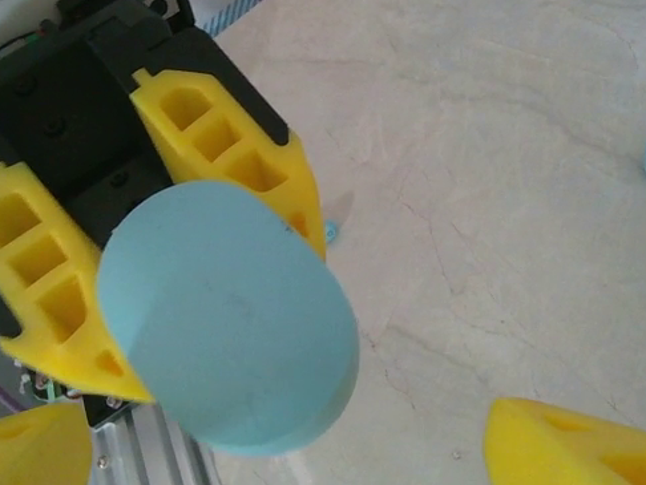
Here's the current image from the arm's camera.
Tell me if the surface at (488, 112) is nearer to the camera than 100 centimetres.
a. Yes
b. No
a
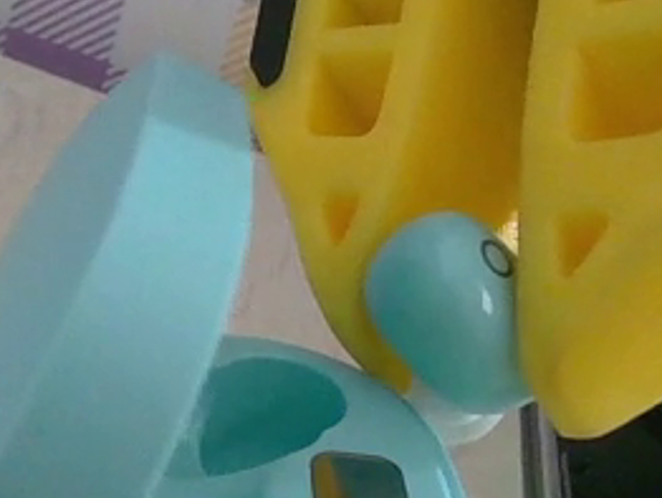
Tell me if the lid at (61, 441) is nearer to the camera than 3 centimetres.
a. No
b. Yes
a
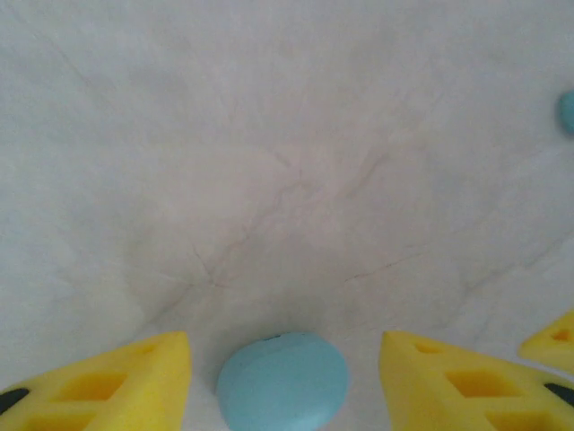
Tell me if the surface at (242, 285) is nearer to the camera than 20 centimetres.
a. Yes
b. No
a
